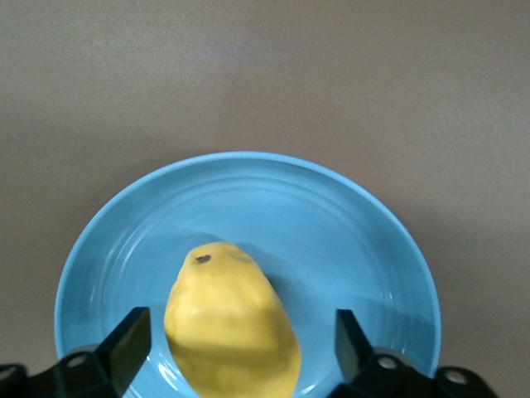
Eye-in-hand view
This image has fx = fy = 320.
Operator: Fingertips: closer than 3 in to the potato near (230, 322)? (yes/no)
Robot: Yes
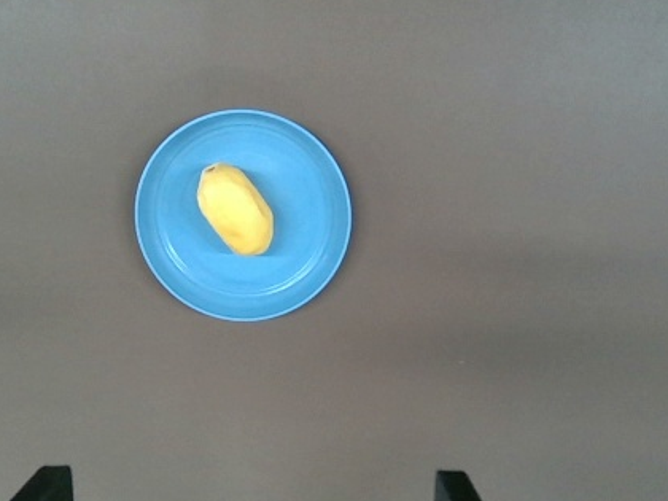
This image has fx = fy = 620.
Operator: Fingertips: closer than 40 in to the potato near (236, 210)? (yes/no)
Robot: Yes
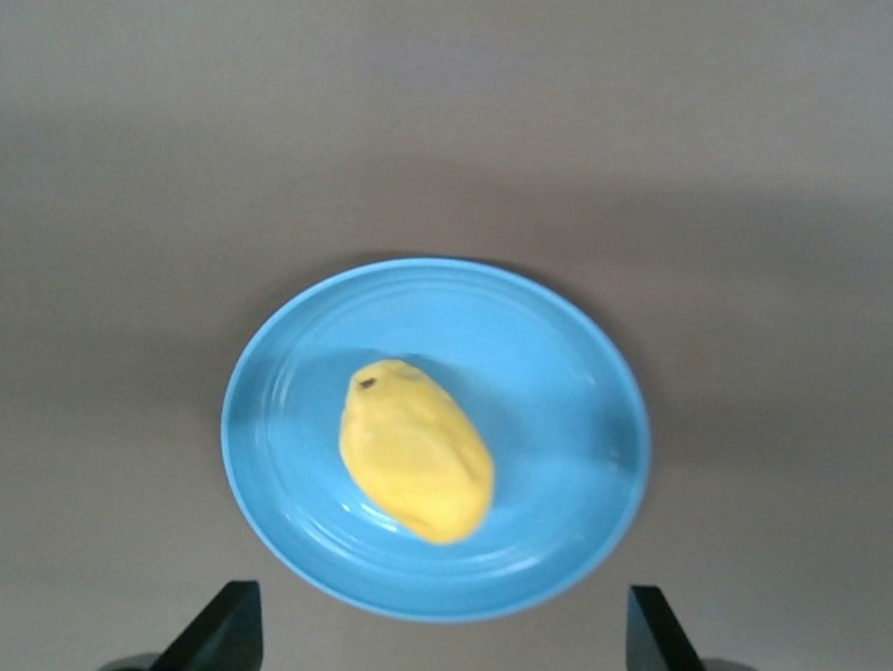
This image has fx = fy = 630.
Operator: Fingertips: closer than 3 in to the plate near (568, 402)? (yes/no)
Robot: No
